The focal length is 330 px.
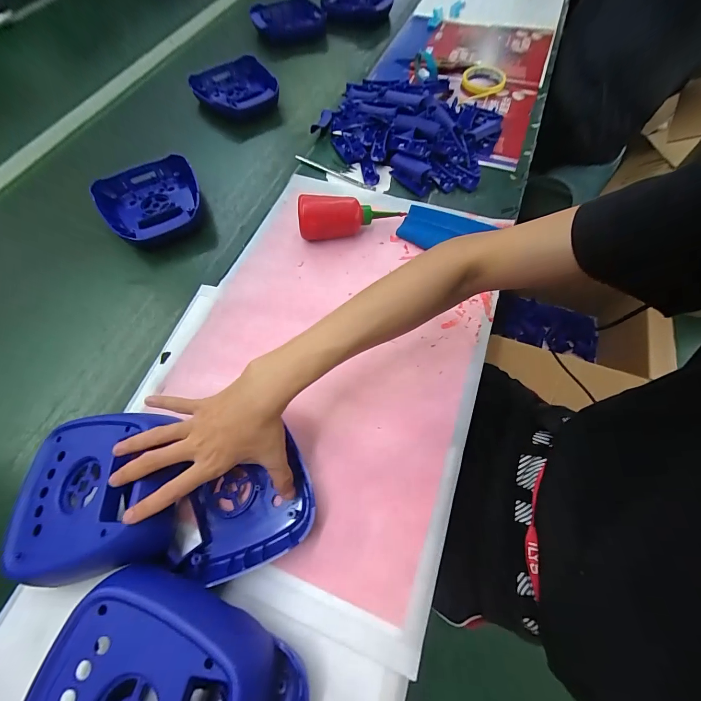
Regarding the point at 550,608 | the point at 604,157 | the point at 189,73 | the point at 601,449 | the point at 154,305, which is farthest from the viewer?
the point at 604,157

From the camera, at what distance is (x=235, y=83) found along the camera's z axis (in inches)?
28.89

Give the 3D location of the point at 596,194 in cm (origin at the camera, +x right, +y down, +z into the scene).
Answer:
(99.1, -63.1, 131.3)

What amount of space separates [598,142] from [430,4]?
70.0 centimetres

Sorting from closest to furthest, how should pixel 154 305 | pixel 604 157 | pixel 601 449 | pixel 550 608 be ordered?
pixel 550 608 → pixel 601 449 → pixel 154 305 → pixel 604 157

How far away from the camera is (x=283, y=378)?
0.926 ft

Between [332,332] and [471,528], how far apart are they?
39.5cm

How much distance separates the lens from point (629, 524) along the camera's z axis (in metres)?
0.36

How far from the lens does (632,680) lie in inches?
11.25

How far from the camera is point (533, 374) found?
2.923 ft

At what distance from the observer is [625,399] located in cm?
39.3

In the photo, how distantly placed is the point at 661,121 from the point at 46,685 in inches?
87.31

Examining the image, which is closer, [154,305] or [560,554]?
[560,554]

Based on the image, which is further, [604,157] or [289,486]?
[604,157]

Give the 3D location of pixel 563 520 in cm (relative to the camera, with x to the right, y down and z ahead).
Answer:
(24.9, 19.9, 38.0)

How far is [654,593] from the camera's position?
1.049 feet

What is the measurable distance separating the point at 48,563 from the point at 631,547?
57.8 centimetres

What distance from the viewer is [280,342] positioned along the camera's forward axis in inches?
18.57

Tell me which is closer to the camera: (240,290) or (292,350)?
(292,350)

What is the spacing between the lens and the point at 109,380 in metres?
0.44

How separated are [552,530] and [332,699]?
28.6cm

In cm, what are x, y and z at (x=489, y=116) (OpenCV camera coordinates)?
(28.1, -47.4, 66.1)

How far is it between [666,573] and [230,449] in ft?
1.46
